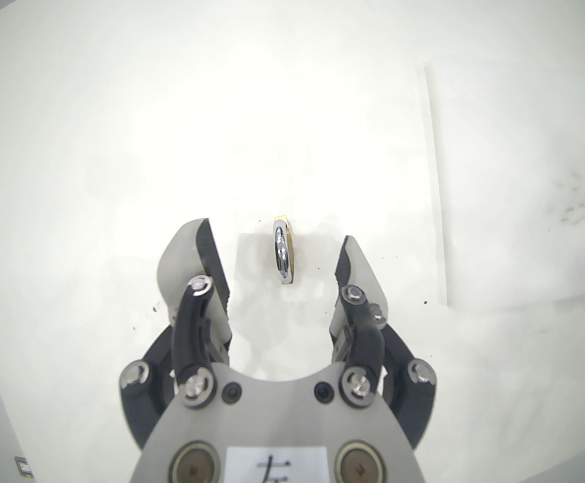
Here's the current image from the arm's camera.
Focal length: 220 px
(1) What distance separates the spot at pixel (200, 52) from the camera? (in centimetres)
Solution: Roughly 17.0 centimetres.
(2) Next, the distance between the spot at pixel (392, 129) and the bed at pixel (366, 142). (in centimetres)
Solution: No bed in view, so I can't say.
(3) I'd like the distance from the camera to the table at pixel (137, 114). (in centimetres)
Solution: It's 17.3 centimetres away.
